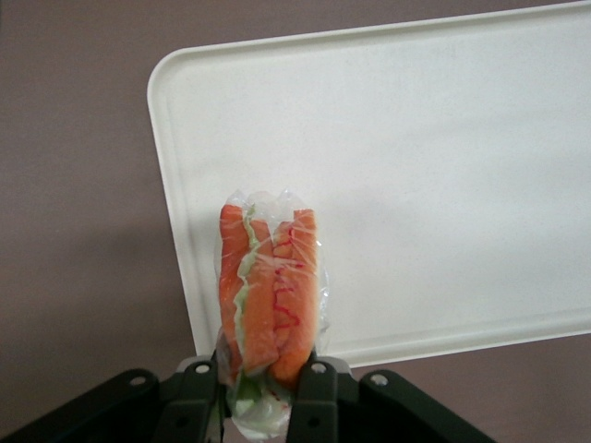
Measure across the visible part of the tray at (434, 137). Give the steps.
True span ~ 27.3 cm
Opposite edges: (366, 28), (405, 358)
Span in pixels = sqrt((405 - 366)**2 + (358 - 28)**2) = 332 px
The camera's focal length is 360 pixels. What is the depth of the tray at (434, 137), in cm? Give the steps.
Depth = focal length * true span / span in pixels = 360 * 27.3 / 332 = 29.6 cm
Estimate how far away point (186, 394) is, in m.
0.102
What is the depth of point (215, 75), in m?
0.267
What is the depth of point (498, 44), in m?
0.274
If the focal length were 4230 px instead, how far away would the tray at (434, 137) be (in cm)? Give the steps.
Depth = focal length * true span / span in pixels = 4230 * 27.3 / 332 = 347.8 cm
